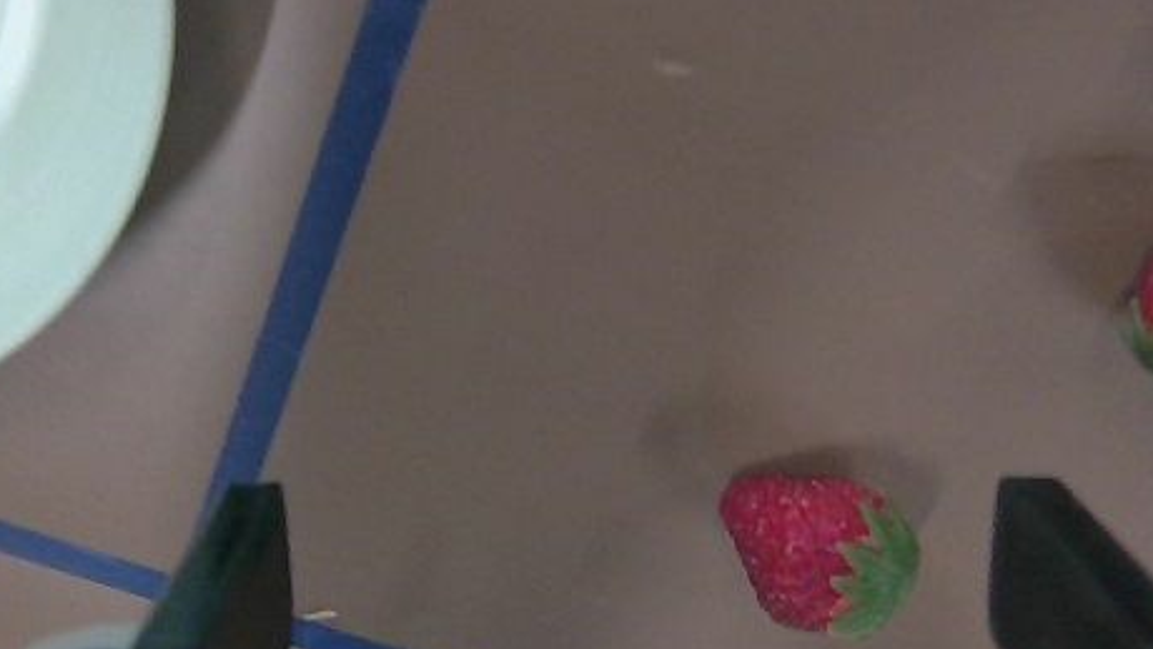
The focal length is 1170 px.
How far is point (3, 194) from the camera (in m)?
0.220
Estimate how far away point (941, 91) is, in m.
0.211
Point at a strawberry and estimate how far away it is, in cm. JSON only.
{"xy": [828, 555], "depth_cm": 23.1}
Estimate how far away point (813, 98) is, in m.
0.213
